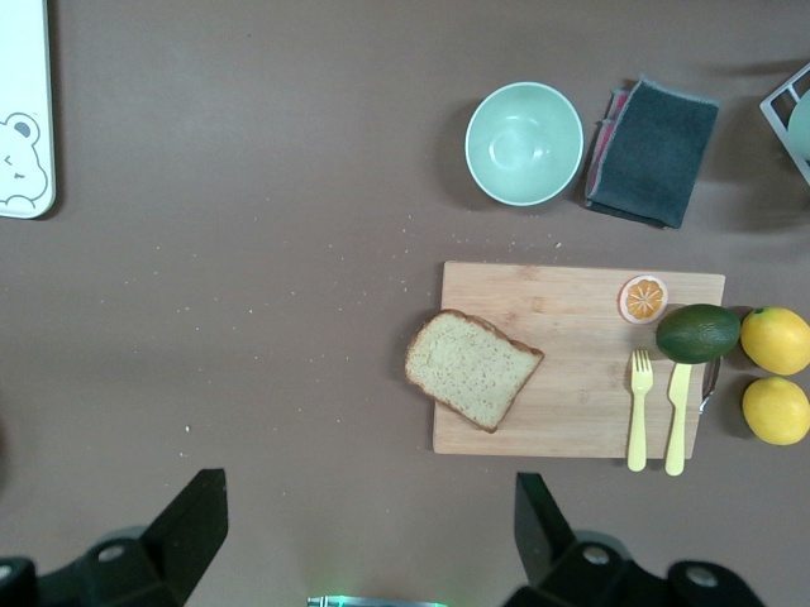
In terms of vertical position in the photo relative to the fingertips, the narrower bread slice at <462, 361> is further up.
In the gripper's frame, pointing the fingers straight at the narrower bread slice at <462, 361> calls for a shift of 7.7 cm right and 4.9 cm down.
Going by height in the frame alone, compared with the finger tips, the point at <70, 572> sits lower.
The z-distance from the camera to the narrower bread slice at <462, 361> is 56.1 cm.
